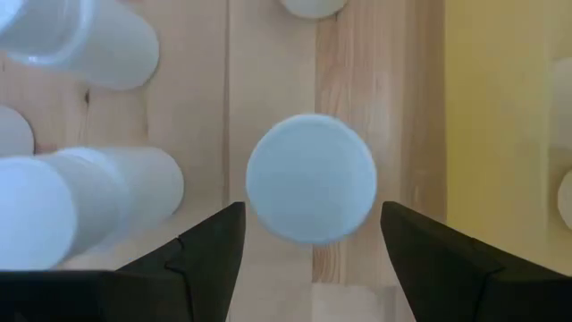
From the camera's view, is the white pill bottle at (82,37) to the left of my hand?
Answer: Yes
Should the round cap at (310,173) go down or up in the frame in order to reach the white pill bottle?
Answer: Up
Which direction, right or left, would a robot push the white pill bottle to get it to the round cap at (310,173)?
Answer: Right
